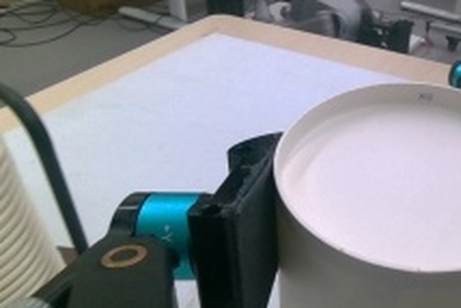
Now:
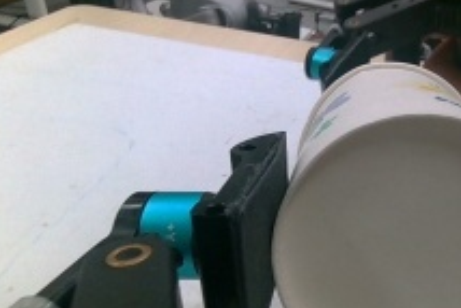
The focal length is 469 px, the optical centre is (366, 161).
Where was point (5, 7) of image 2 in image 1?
[153, 6]
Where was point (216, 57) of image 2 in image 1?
[337, 72]
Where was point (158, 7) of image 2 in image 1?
[279, 10]
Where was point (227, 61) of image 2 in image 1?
[347, 77]
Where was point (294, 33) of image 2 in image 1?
[404, 41]
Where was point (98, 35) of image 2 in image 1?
[234, 45]
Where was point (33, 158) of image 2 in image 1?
[177, 160]
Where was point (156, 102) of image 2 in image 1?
[281, 114]
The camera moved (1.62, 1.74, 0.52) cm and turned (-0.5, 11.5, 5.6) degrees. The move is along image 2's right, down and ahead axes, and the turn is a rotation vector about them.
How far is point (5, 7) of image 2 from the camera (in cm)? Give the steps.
In image 1: (153, 6)
Lens distortion: too large to triangulate
Estimated depth ~ 210.9 cm
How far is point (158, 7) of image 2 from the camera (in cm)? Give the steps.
In image 1: (279, 10)
Lens distortion: small
Without the rotation = (279, 10) rotated by (0.5, -11.5, -5.6) degrees = (160, 10)
Parallax in y = 10 - 7 = 3 px, too small to triangulate
Estimated depth ~ 219.3 cm
